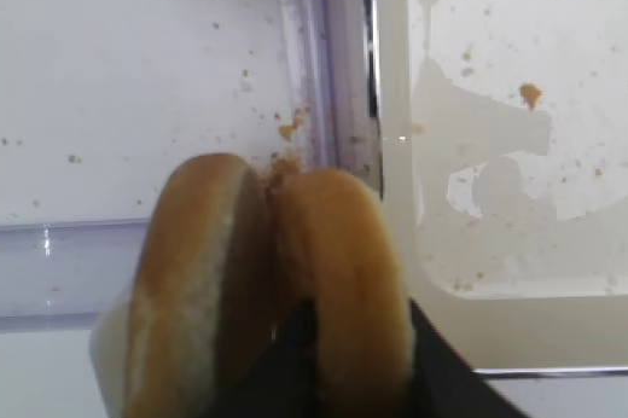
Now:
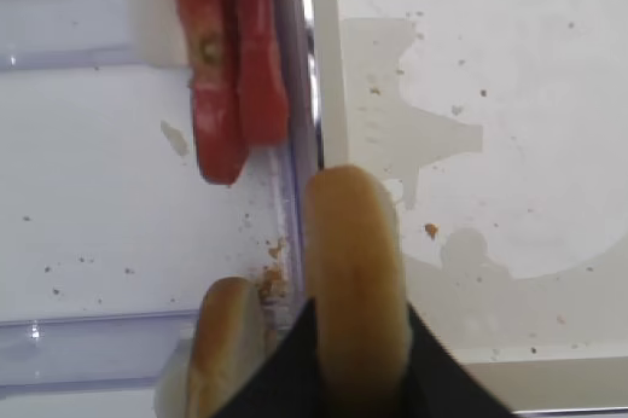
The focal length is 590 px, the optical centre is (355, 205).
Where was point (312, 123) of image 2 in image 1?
out of view
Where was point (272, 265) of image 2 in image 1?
[284, 151]
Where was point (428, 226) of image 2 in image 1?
[524, 88]
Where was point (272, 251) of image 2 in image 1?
[284, 131]
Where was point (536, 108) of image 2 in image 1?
out of view
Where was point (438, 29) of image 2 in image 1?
out of view
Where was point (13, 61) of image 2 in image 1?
out of view
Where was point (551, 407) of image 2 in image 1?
out of view
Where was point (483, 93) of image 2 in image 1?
out of view
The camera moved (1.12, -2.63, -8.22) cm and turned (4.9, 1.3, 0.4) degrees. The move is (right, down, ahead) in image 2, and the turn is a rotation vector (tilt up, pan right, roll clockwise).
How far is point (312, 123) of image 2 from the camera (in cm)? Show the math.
In image 1: out of view, so can't triangulate
Depth by eye ≈ 23.2 cm
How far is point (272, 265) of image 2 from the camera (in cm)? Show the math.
In image 1: (284, 151)
Lens distortion: small
With the camera's turn undone = (284, 151) rotated by (-4.9, -1.3, -0.4) degrees = (270, 202)
Parallax in y = 202 - 265 = -63 px
Pixels from centre = 202 - 205 = -3 px
Depth = (focal length × move down - pixels from centre × move ahead) / parallax = (590 × (-2.63) - (-3) × (-8.22)) / (-63) = (-1551.7 - 24.66) / (-63) = -1576.36 / (-63) = 25.0 cm
